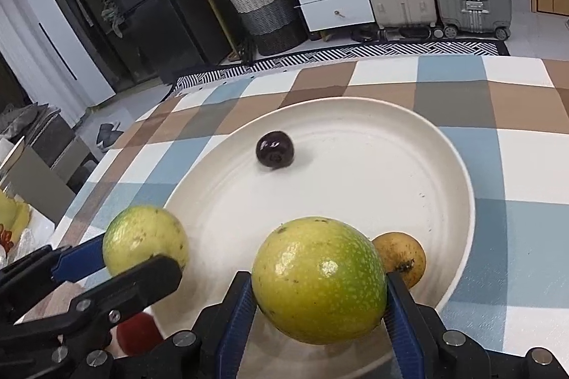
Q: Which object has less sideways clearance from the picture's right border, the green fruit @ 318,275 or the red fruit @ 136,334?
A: the green fruit
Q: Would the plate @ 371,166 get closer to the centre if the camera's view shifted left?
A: no
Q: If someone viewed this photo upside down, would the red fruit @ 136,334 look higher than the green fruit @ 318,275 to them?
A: yes
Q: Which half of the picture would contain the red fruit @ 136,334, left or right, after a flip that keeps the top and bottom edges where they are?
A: right
